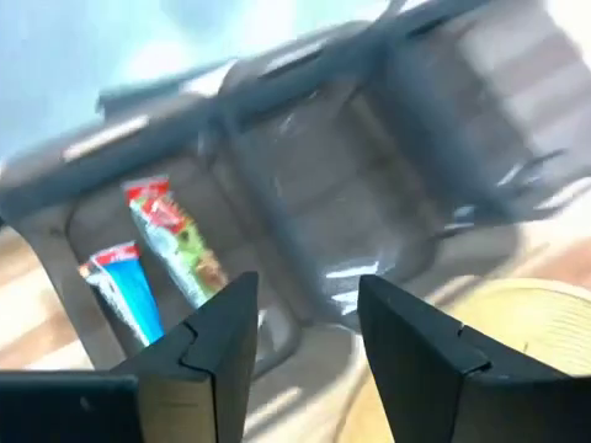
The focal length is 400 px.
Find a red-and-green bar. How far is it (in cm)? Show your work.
Location: (176, 241)
Endpoints: (153, 252), (196, 225)
Size in pixels = √((196 - 153)² + (252 - 225)²) = 51 px
True size ≈ 3.4 cm
Depth = focal length × true size / size in pixels = 400 × 3.4 / 51 = 26.7 cm
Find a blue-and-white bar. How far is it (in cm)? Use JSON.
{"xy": [124, 293], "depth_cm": 26.1}
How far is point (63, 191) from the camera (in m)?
0.27
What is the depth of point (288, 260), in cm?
31.3
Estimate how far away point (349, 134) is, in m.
0.35
